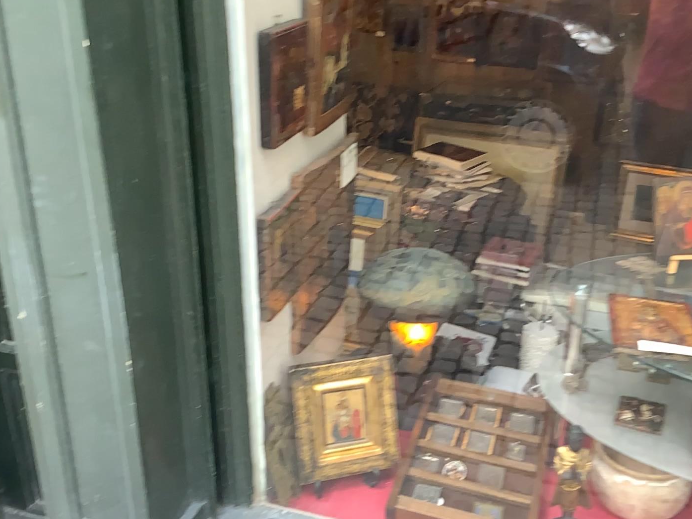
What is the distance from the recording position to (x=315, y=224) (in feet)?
4.56

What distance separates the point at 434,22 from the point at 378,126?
0.16m

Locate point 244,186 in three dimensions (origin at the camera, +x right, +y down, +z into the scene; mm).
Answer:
(-151, -109, 1190)

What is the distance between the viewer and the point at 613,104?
0.97 m

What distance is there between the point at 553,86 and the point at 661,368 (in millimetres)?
538

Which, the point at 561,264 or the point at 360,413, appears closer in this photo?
the point at 561,264

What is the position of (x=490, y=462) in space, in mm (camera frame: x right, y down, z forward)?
(279, 390, 1528)

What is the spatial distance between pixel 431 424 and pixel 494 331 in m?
0.51

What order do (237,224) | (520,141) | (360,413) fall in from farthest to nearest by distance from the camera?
(360,413)
(237,224)
(520,141)

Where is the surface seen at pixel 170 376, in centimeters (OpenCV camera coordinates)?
(-28, 18, 126)

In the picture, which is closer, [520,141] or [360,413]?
[520,141]

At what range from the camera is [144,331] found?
116 centimetres

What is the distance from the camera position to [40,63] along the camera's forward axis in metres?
0.99

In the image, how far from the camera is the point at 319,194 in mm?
1364

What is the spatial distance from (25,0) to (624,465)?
1190mm

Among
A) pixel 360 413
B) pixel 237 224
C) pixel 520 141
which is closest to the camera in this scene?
pixel 520 141

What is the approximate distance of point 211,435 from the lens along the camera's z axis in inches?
53.6

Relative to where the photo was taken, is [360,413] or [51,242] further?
[360,413]

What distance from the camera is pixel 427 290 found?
1.45 metres

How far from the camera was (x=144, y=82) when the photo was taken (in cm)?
106

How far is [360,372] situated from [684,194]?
73cm

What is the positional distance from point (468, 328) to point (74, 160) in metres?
0.60

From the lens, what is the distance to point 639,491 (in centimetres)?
137
